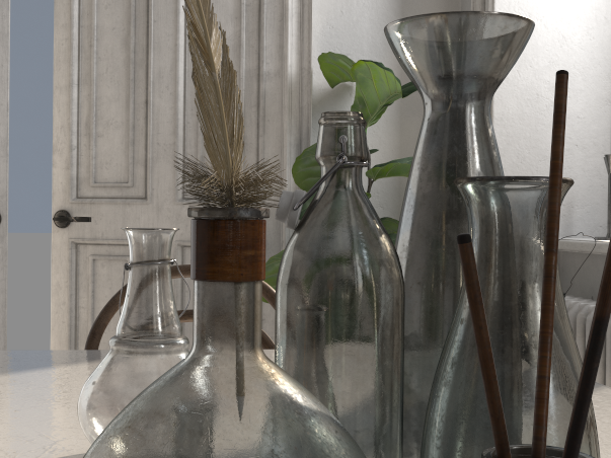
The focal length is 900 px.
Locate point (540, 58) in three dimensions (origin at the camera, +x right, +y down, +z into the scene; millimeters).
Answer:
(862, -628, 3358)

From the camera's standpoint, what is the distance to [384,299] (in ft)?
1.87

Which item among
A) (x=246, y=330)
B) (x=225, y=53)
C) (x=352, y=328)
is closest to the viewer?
(x=246, y=330)

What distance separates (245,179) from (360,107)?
2.86 meters

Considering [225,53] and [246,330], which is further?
[225,53]

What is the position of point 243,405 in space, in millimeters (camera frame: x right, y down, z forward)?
(-27, 76, 384)

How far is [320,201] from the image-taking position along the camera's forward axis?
23.1 inches

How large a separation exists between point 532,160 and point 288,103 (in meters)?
0.96

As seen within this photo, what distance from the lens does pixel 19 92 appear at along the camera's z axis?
42.7 metres

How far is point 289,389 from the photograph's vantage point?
0.40 m

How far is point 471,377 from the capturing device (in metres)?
0.47

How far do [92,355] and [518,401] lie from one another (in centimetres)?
110

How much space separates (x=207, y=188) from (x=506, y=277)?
0.17 meters

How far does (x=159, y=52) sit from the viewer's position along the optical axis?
3.71 metres

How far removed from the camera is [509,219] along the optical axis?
0.48 meters

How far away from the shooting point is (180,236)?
3696 millimetres

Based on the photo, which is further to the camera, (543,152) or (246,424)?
(543,152)

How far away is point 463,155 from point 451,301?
0.11 meters

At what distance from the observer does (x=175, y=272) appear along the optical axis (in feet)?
5.45

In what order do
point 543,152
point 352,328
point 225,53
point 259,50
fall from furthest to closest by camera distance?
1. point 259,50
2. point 543,152
3. point 352,328
4. point 225,53

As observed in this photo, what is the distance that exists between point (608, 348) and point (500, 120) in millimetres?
1020

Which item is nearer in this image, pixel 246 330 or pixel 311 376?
pixel 246 330

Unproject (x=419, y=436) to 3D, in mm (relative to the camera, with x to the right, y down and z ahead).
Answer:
(85, 154, 674)
